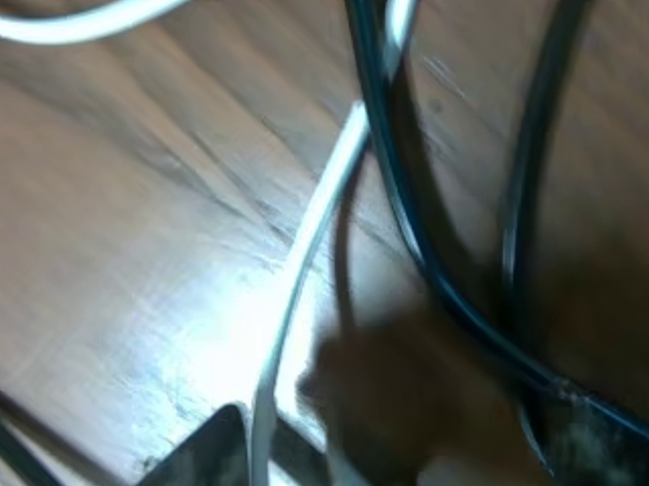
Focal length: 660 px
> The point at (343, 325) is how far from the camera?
10.9 cm
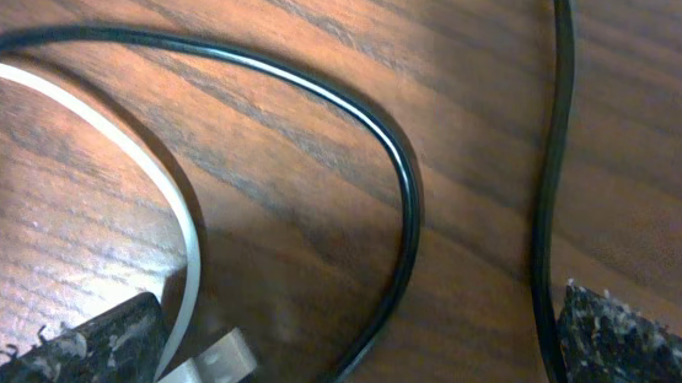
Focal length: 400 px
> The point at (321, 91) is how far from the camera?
10.1 cm
